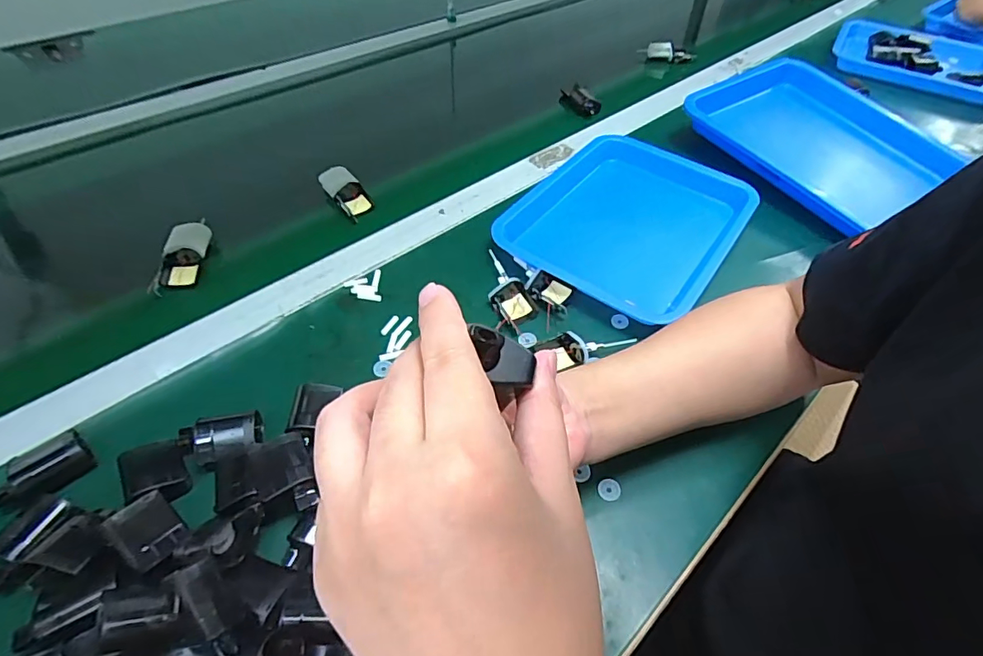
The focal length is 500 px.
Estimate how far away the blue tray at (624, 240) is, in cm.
58.2
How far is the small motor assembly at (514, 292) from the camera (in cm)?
50.7
